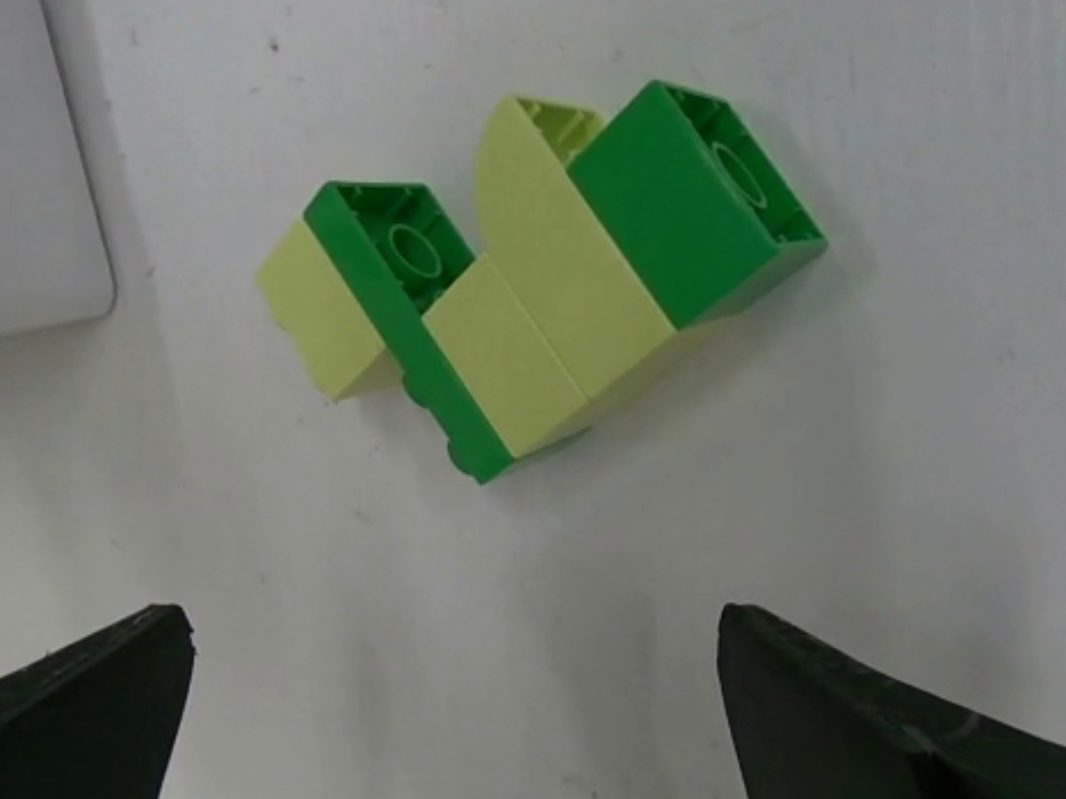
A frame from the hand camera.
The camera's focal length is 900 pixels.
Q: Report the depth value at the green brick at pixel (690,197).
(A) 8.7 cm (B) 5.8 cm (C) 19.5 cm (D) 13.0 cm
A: D
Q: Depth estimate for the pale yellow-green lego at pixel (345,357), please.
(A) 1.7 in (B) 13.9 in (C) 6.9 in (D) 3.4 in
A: C
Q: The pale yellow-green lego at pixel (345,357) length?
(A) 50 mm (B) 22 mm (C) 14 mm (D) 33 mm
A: D
